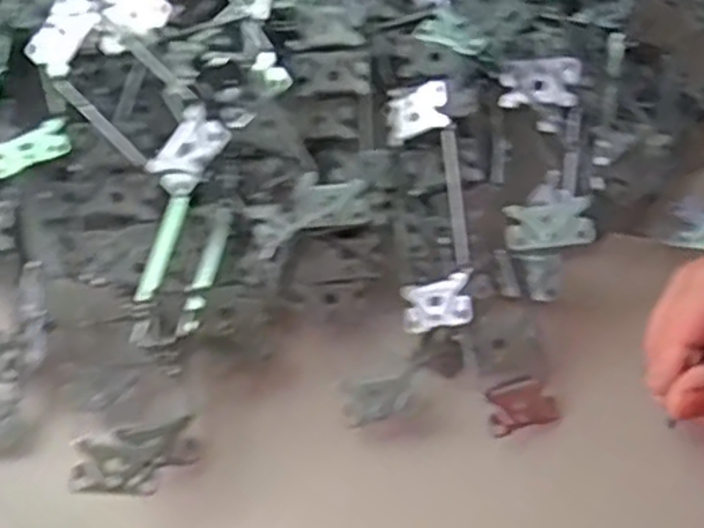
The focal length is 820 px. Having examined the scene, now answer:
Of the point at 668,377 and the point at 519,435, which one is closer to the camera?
the point at 668,377

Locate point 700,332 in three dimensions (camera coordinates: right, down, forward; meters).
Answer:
(0.133, 0.026, 0.310)

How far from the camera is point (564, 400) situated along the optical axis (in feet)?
1.176

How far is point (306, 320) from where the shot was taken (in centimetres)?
36.7

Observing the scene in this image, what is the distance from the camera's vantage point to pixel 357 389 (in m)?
0.355

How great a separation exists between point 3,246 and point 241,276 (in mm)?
104

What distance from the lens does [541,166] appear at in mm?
373

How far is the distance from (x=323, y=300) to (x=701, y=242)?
0.551 ft

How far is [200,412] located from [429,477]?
0.337 ft

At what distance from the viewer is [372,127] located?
0.376 m

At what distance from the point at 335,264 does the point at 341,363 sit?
4.5 centimetres

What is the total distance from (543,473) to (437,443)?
0.047m

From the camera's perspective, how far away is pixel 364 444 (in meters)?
0.354

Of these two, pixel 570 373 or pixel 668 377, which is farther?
pixel 570 373

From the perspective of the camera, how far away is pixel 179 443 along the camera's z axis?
1.146ft

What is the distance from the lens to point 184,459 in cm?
34.7

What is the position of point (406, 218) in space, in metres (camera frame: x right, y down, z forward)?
(0.025, -0.021, 0.374)

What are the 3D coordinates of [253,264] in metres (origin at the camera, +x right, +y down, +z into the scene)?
(-0.045, 0.000, 0.370)

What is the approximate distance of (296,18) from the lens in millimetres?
386

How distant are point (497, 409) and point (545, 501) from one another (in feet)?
0.143

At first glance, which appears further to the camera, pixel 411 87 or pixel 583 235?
pixel 411 87
